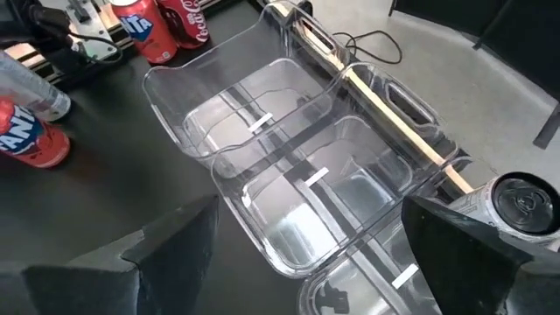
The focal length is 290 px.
How far across, left or right, is the silver can located at <523, 206> from the jaws? Use a full sentence.
The lateral move that lines the hand up with the silver can located at <523, 206> is 0.189 metres to the right.
Determine the axial distance between the fingertips and the silver can located at <523, 206>. Use a full sentence.
Along where the gripper points, the separation between its tips and the silver can located at <523, 206> is 0.111 metres.
